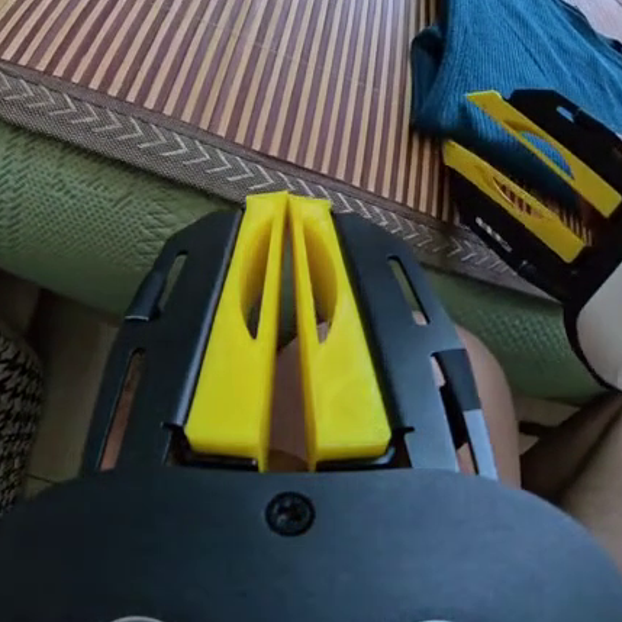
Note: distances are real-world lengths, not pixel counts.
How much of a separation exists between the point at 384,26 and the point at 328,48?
95 millimetres

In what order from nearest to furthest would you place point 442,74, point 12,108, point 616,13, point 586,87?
1. point 12,108
2. point 442,74
3. point 586,87
4. point 616,13

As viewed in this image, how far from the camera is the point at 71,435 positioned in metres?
0.88

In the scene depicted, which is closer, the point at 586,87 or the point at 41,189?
the point at 41,189

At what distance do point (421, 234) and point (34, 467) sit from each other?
1006 millimetres

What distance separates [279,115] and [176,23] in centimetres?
12.7

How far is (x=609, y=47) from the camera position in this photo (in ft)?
2.02

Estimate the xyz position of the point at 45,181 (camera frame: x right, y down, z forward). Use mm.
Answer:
(-205, -89, 261)

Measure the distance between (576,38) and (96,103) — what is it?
77.2 centimetres

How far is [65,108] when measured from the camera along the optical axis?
0.24 meters

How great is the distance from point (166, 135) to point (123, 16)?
0.12 m

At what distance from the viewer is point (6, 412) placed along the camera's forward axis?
1.798ft

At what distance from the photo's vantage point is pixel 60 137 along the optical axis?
0.805ft

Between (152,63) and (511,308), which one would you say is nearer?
(152,63)

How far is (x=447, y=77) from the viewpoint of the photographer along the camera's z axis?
35.8cm

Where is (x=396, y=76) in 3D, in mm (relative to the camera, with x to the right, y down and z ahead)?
(93, -235, 365)

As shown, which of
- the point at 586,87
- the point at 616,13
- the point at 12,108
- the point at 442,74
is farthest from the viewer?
the point at 616,13

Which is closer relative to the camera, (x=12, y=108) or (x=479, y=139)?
(x=12, y=108)

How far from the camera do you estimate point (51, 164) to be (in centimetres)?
25.7

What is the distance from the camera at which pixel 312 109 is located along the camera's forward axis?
322mm

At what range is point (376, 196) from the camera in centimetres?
33.9

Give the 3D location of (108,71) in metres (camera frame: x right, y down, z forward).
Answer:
(-0.160, -0.179, 0.253)

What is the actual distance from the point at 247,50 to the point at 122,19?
0.380 ft
